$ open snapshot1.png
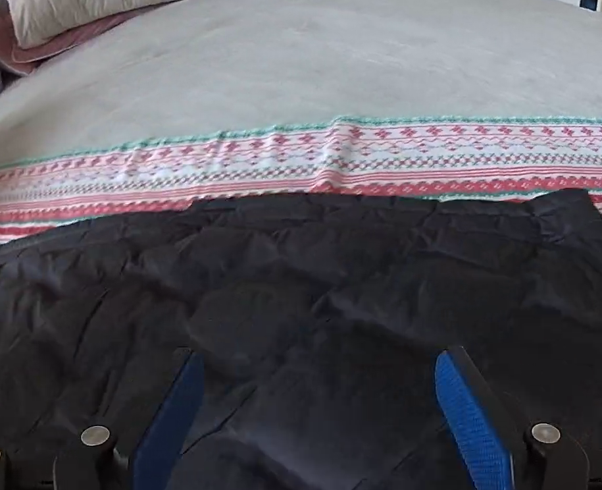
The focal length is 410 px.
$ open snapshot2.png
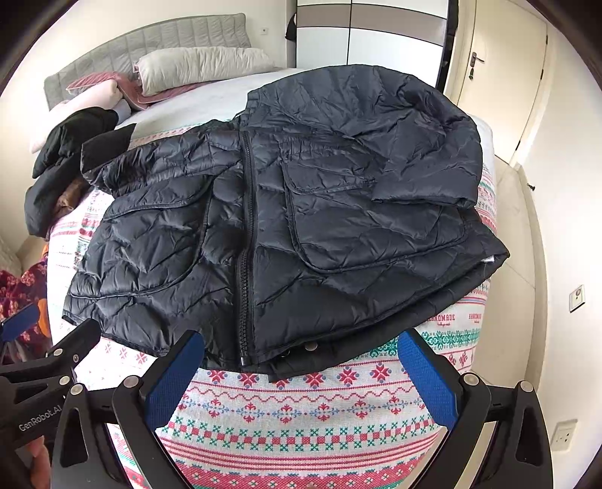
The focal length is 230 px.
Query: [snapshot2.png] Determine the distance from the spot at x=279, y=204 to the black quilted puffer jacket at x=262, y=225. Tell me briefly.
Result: Roughly 3.6 cm.
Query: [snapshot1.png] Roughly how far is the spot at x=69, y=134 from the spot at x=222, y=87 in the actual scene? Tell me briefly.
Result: Close to 25.9 cm.
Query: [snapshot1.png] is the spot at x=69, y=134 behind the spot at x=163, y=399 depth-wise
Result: yes
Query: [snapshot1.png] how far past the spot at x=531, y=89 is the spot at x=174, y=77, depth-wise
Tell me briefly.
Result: Approximately 15.4 cm.
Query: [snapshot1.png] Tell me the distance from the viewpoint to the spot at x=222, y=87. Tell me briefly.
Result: Close to 57.2 cm.
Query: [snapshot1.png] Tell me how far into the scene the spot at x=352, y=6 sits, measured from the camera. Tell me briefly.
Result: Estimated at 79.5 cm.
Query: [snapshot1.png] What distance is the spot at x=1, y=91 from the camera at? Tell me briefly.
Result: Estimated at 87.8 cm.
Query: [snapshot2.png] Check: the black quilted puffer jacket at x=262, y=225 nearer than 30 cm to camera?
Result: yes
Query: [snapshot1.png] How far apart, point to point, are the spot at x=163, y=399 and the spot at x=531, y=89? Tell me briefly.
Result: My estimate is 58.5 cm.
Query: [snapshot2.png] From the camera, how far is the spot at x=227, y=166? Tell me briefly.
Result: I'd say 32.2 cm.
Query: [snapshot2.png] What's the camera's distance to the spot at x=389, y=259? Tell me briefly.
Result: 19.8 cm, roughly.
